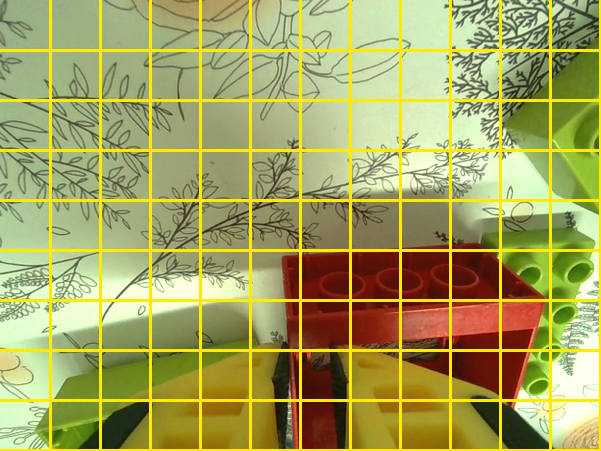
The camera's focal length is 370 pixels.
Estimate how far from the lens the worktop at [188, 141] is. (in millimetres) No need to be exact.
95 millimetres.
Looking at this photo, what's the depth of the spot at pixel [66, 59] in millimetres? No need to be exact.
85 millimetres.
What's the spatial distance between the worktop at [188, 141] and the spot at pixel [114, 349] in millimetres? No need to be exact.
77 millimetres.
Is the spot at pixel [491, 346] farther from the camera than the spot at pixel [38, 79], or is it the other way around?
The spot at pixel [491, 346].
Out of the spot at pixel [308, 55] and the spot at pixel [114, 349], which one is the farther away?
The spot at pixel [114, 349].
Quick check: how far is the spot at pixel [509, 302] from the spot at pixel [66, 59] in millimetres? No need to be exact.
121 millimetres.
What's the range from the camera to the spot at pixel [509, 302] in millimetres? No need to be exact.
90 millimetres.
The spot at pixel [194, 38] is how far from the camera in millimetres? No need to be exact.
86 millimetres.
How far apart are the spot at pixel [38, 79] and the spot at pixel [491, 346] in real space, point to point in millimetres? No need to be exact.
143 millimetres.
